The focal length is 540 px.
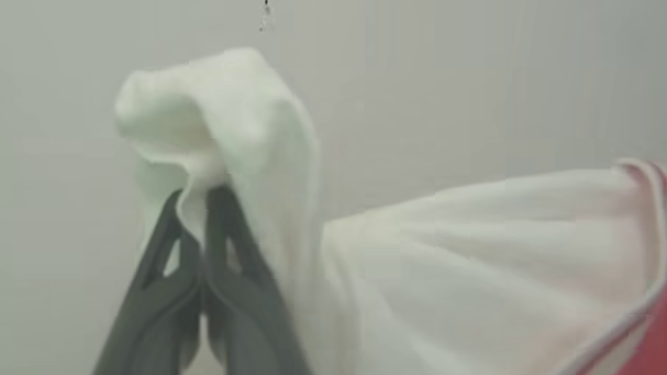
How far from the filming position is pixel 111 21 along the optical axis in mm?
369

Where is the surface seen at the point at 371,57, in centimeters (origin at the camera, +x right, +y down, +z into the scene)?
(3.0, -10.5, 44.3)

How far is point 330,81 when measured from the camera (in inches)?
17.07

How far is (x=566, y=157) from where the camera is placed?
1.704 feet

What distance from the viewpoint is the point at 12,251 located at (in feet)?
1.196

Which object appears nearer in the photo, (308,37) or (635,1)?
(308,37)

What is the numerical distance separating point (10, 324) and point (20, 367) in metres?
0.035

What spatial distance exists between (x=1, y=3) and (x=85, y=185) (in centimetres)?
14.5

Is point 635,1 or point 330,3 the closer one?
point 330,3

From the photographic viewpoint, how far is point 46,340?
38.1 centimetres

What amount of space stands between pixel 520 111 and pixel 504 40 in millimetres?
62

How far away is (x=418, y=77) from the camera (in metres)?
0.459

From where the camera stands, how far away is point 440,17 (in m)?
0.459

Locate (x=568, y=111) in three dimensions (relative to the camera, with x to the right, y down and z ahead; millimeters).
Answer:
(201, -67, 513)

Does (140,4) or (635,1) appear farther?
(635,1)

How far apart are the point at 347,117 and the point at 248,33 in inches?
4.10

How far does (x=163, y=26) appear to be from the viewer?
382mm
